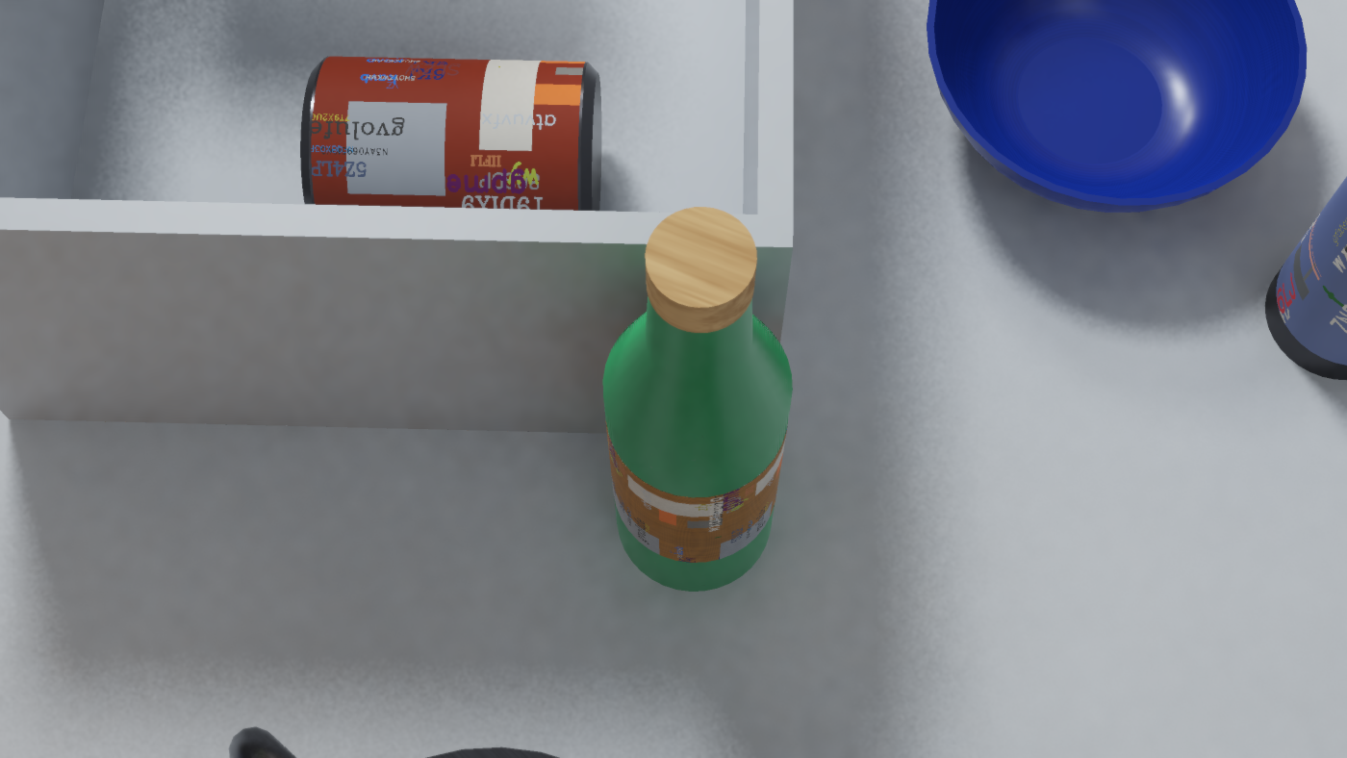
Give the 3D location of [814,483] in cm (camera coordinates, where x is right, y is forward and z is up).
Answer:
(5.5, 70.3, -4.1)

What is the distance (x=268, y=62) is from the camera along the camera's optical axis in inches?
30.35

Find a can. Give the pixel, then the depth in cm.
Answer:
(452,134), 67.5 cm

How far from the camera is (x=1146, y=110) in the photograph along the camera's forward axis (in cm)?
76.0

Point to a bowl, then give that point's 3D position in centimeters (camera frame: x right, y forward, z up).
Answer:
(1119, 92), at (18.9, 76.3, 12.1)

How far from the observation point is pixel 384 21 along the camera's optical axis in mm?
778

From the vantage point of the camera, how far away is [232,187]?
0.75m

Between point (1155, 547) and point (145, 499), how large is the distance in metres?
0.39

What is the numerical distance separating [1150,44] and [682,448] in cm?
34.0

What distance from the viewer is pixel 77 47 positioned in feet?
2.46

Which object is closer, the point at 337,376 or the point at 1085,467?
the point at 337,376

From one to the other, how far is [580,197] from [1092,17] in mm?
251

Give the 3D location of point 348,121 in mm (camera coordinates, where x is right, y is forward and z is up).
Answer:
(-122, 676, 96)

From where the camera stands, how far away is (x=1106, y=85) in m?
0.76

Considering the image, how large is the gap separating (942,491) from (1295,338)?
15.2 centimetres

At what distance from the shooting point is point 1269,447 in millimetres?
708

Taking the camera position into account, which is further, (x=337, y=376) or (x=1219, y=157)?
(x=1219, y=157)

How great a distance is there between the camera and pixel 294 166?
0.75 m
